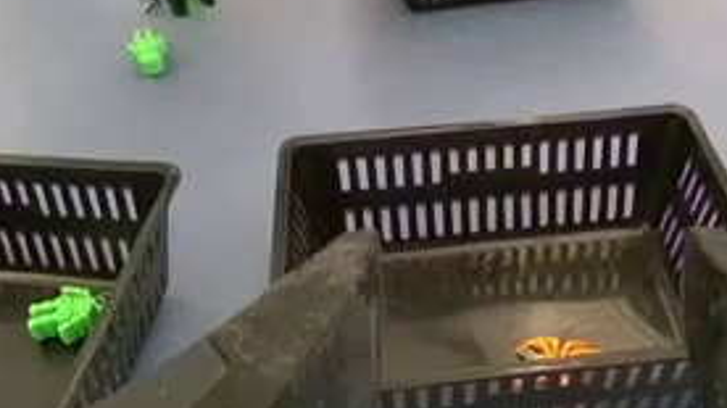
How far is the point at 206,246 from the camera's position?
361 millimetres

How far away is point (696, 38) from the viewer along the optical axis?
434mm

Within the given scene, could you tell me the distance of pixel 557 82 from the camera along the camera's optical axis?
0.42m

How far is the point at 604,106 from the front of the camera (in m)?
0.40

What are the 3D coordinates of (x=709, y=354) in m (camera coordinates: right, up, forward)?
(0.039, -0.017, 0.094)

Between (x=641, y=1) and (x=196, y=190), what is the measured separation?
10.41 inches

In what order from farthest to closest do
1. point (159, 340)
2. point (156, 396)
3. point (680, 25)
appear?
point (680, 25), point (159, 340), point (156, 396)

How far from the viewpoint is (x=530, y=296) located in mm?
321

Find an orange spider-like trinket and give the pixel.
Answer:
[557,351]

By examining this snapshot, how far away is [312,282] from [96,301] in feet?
0.85

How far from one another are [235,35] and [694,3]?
0.836ft

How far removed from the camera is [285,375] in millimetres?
70

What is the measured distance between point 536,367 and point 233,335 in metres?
0.19

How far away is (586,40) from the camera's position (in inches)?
17.36

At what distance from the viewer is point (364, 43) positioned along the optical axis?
0.46 meters

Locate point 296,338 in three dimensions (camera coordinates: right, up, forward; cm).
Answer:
(-0.6, -1.1, 7.6)

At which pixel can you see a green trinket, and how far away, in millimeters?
[64,309], 325 millimeters

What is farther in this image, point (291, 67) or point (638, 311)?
point (291, 67)

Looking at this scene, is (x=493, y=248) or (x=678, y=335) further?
(x=493, y=248)
